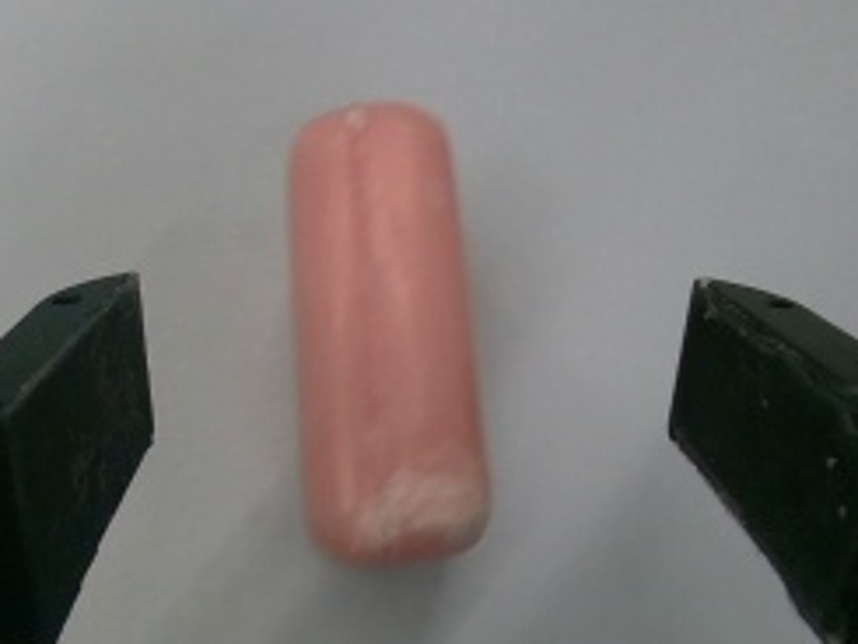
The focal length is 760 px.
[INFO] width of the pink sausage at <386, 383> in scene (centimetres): 2.8
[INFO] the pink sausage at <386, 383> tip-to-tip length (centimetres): 7.7
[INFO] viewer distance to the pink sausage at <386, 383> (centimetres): 11.9
